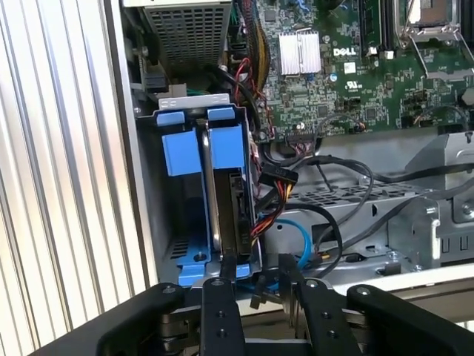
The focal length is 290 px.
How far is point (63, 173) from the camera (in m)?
0.338
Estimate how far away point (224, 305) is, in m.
0.099
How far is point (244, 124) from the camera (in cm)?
19.1
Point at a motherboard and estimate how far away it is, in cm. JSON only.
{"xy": [386, 89], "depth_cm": 33.9}
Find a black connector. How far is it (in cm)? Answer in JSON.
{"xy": [272, 173], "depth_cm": 18.8}
